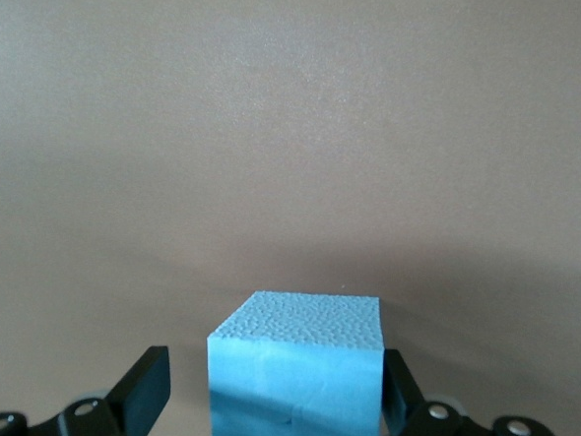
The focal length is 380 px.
The sky-blue block: nearer than 2 centimeters to the end effector's fingertips?
Nope.
